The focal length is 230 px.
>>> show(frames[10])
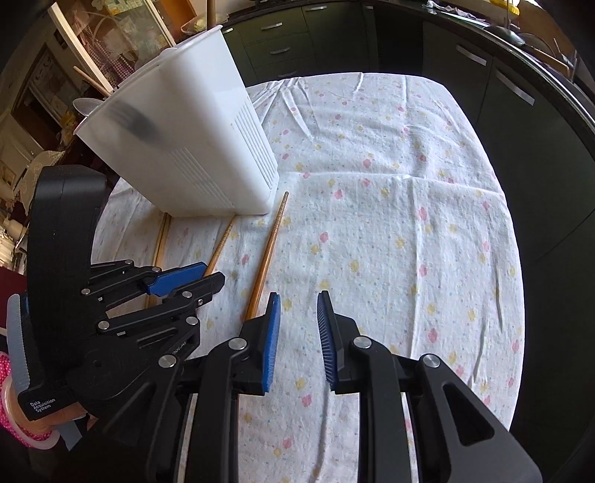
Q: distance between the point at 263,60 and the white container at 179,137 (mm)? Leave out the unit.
1758
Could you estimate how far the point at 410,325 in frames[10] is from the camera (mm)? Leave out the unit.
141
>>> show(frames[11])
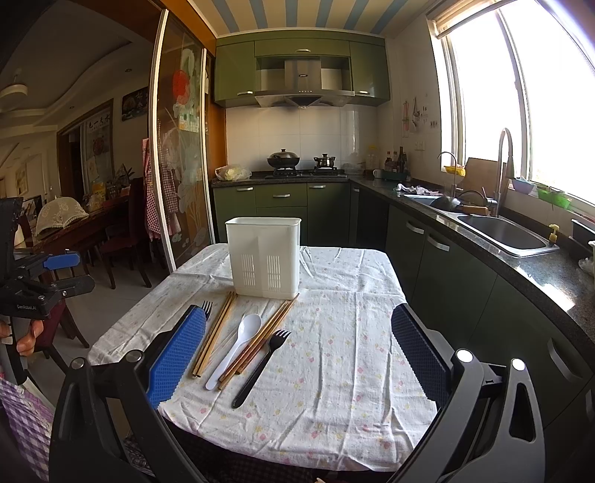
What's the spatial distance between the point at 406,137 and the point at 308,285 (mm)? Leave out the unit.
1965
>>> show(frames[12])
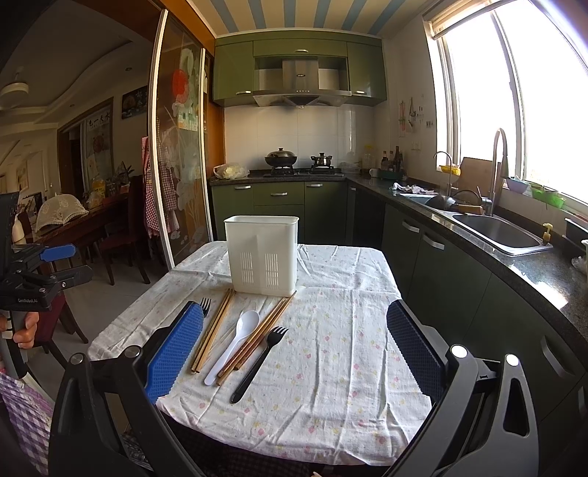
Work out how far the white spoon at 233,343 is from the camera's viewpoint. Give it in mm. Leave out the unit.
337
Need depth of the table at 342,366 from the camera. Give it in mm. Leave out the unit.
296
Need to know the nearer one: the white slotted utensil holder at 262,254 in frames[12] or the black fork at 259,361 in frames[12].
black fork
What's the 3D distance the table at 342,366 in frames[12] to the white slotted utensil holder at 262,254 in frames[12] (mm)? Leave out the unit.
252
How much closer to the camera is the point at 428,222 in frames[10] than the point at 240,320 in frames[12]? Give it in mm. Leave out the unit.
216
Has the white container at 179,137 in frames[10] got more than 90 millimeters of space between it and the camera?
Yes
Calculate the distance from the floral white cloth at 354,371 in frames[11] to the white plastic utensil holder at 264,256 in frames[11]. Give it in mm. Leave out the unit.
263
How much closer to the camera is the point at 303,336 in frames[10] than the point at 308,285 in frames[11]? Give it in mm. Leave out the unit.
362
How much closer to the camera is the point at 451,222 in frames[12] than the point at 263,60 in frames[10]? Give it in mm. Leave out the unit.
607
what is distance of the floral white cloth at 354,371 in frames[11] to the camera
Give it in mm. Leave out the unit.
291
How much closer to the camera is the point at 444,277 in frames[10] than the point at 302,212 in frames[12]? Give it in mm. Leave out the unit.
1977
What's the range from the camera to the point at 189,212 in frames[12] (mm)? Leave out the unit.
1633
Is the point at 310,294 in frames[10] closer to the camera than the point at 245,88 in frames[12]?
Yes
